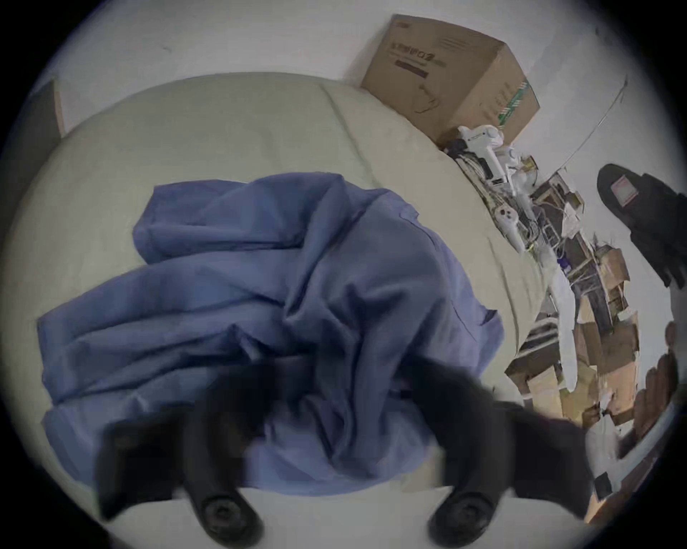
I'm wondering how far pixel column 461, row 137 is from pixel column 214, row 175.
a: 71.5 cm
b: 148.1 cm
c: 102.9 cm
=> a
Is pixel column 259, row 144 less than 60 cm away from where the picture was taken?
a: No
b: Yes
=> b
From the camera, how far is pixel column 214, row 175?
a: 31.7 cm
b: 53.9 cm
c: 18.6 cm
=> c
